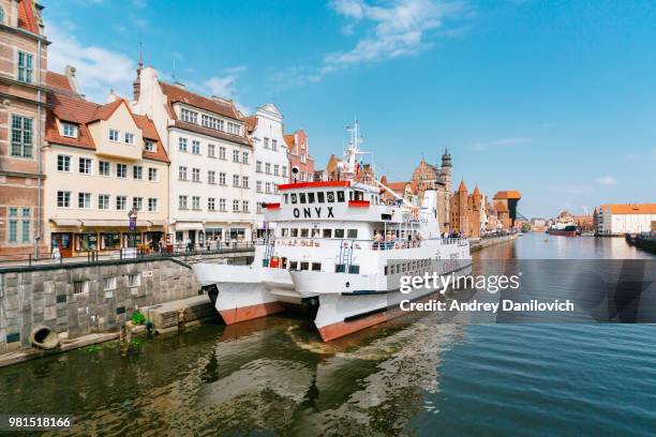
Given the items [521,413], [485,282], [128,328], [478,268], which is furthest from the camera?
[478,268]

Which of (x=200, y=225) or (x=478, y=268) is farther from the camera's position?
(x=478, y=268)

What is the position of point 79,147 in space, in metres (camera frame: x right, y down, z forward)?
(-18.06, -5.19, 27.31)

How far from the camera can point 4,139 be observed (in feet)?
75.2

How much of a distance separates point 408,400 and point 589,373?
8601 mm

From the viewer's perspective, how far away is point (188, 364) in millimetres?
17266

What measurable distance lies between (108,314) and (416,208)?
23172 millimetres

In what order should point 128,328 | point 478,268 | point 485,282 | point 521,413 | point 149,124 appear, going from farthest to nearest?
point 478,268
point 485,282
point 149,124
point 128,328
point 521,413

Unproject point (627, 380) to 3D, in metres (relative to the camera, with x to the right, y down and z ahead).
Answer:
(12.53, 6.79, 15.69)

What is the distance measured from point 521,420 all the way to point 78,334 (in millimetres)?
20799

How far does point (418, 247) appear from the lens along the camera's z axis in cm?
2783

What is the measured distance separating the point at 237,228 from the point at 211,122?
11.5 metres

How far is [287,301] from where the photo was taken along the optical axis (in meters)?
24.2

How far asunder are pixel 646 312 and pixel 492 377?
19786mm

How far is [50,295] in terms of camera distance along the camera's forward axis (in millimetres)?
18844

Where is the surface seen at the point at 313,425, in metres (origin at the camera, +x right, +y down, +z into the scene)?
(-0.49, 7.00, 12.66)

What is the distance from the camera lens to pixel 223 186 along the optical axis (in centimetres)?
3944

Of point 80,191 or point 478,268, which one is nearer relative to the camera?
point 80,191

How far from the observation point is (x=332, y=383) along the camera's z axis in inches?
615

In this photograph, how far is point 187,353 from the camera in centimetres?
1861

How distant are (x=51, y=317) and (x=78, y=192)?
12.0 metres

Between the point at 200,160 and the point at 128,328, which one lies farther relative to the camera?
the point at 200,160

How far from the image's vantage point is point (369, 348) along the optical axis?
19469 millimetres
